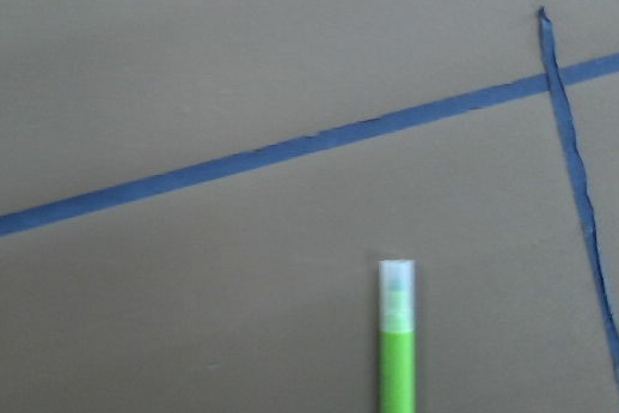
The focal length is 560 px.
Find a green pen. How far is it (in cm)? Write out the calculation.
Location: (396, 272)
Edges: (380, 381), (414, 381)
Size in the image = 414 - 380 = 34 px
Real size ≈ 1.8 cm
Depth = focal length · real size / size in the image = 560 · 1.8 / 34 = 29.6 cm
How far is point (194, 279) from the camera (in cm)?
28.6
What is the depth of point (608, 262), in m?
0.304
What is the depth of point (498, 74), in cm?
29.6
